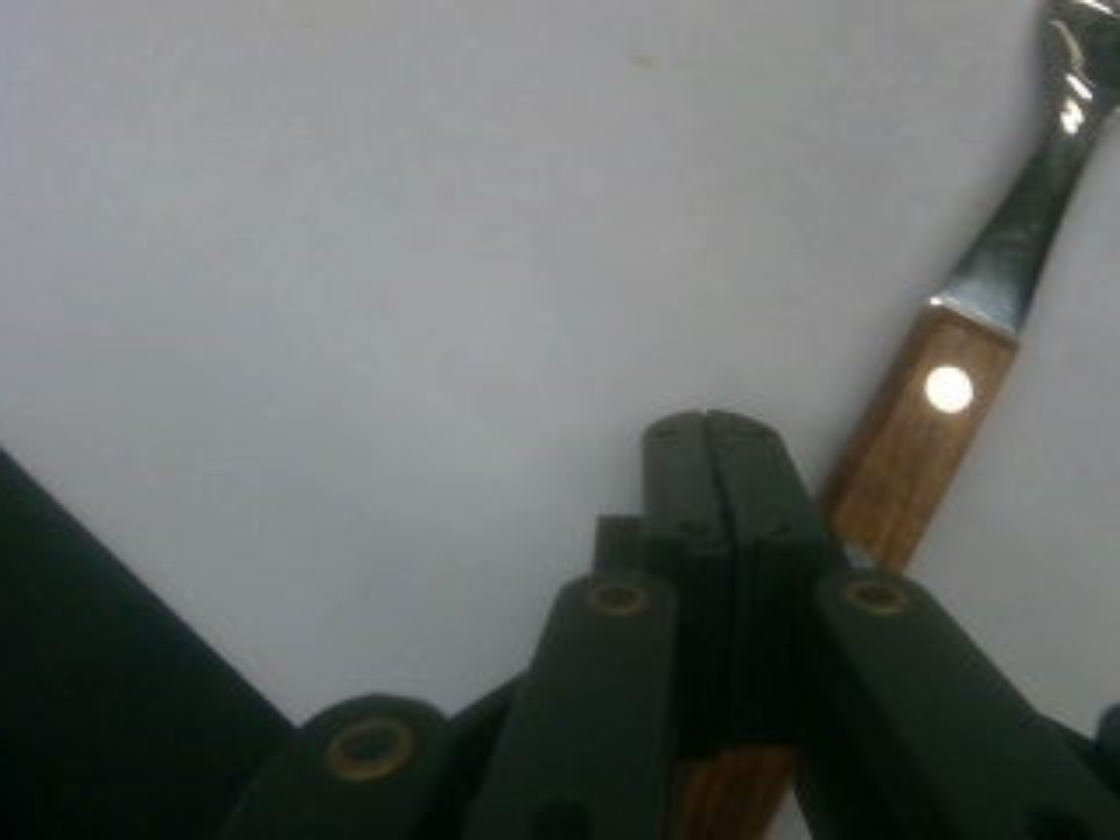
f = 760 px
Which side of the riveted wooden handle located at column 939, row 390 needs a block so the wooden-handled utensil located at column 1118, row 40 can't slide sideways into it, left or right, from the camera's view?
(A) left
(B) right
B
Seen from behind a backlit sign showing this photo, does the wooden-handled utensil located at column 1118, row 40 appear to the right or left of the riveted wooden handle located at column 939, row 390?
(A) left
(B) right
A
